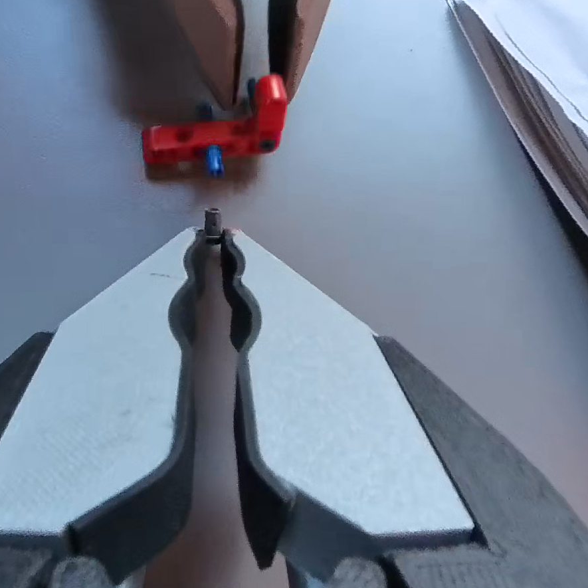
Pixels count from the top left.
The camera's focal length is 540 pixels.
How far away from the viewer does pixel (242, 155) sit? ~16.2 cm.
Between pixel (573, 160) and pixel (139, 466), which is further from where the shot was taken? Pixel (573, 160).
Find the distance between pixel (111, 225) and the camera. ~14.8 cm.
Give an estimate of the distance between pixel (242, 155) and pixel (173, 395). ~9.9 cm.
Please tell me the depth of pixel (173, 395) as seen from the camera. ~8.1 cm.
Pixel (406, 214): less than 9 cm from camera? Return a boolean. False
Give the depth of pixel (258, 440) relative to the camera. ~7.6 cm.
